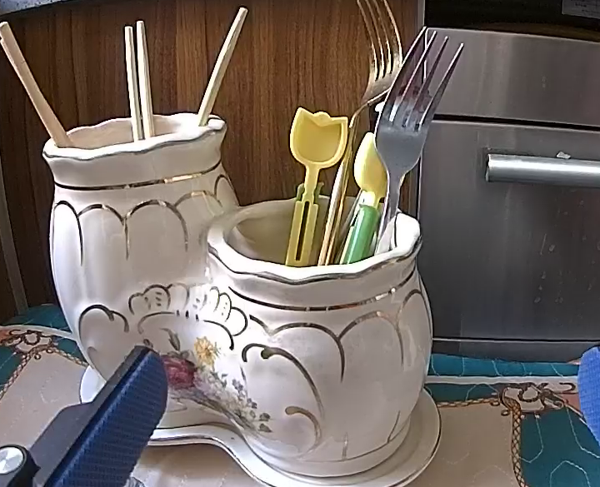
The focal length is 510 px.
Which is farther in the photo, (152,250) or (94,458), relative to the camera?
(152,250)

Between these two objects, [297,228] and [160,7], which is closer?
[297,228]

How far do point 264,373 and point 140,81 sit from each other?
161mm

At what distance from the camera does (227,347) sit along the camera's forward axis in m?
0.182

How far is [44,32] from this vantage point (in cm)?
46.2

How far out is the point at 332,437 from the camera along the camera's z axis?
0.182 m

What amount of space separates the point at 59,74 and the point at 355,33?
0.309 metres

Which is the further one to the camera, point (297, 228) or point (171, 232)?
point (297, 228)

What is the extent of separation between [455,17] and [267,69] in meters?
0.173

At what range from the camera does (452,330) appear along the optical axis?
1.571 feet

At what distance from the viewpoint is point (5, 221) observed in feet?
1.820

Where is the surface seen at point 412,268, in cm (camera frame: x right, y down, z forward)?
(4.1, 0.9, 18.4)

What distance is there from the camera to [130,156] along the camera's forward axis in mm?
182

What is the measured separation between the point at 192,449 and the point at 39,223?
41.3 centimetres

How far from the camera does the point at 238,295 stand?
177 mm

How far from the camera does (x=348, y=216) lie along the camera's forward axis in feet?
0.731

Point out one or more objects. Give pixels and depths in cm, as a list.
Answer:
- white two-pot ceramic holder (242, 298): 17.7 cm

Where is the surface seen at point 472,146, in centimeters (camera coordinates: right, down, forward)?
(14.5, -8.2, 41.1)
